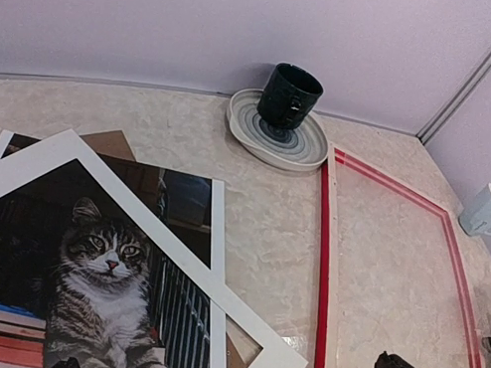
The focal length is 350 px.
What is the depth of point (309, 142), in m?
0.595
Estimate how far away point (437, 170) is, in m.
0.800
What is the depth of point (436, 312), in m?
0.474
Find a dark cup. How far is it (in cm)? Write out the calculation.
Pixel: (291, 93)
Endpoints: (267, 84), (309, 112)
Apparent size = sqrt((309 - 267)^2 + (112 - 84)^2) = 50 px
Actual size ≈ 8.1 cm
Distance = focal length * actual size / apparent size = 350 * 8.1 / 50 = 56.7 cm
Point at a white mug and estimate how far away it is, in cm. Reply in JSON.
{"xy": [487, 210], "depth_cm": 60.0}
